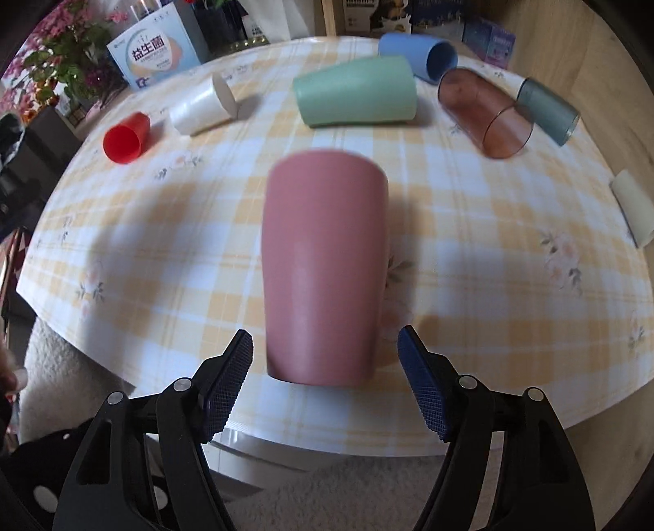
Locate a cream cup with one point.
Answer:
(636,206)

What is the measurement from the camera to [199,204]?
0.201 meters

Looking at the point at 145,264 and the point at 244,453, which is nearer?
the point at 244,453

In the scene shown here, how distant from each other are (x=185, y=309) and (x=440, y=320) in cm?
17.6

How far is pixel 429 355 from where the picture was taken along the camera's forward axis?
0.283 feet

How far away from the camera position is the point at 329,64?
28.7cm

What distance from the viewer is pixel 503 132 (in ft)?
0.562

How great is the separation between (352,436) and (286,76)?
0.414 metres

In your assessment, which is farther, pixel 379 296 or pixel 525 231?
pixel 525 231

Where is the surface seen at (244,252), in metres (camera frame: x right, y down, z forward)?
(-0.057, -0.014, 0.177)

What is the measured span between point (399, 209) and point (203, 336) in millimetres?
167

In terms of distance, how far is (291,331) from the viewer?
109mm

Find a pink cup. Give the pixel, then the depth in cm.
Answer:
[323, 270], 10.7 cm

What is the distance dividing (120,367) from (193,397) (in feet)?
0.534

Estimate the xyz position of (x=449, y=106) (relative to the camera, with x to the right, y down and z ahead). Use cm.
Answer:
(13.3, -17.2, 19.7)

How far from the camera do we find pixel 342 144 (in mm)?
209

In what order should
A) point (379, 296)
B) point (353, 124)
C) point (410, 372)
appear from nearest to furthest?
point (410, 372) → point (379, 296) → point (353, 124)

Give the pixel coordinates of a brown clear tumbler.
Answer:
(484,112)

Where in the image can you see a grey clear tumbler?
[548, 110]

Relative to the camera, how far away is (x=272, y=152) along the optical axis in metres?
0.214

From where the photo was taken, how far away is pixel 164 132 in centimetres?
26.8
